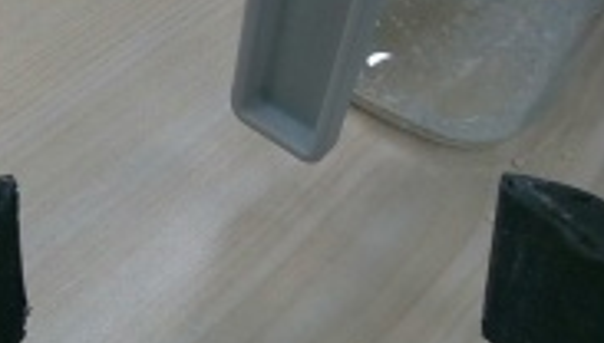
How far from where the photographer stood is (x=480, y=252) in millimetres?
163

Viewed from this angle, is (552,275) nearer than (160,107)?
Yes

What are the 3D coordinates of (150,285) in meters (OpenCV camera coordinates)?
(-0.031, 0.023, 0.145)

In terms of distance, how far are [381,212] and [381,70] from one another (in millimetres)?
41

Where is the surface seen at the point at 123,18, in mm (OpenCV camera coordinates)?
(-49, -42, 192)

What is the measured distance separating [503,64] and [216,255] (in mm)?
75

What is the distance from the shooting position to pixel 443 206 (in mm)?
169

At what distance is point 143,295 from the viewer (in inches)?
5.63

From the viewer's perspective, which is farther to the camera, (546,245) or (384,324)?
(384,324)

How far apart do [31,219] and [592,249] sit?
0.367 feet

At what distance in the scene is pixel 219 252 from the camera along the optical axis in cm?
15.2

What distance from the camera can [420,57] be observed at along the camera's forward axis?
0.193 m

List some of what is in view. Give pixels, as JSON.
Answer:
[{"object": "clear jug", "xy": [493, 21]}]

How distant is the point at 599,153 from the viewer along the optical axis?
0.186 meters

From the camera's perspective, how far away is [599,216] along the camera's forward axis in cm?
9.0

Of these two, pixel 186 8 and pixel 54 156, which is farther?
pixel 186 8

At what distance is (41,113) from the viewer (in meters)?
0.167
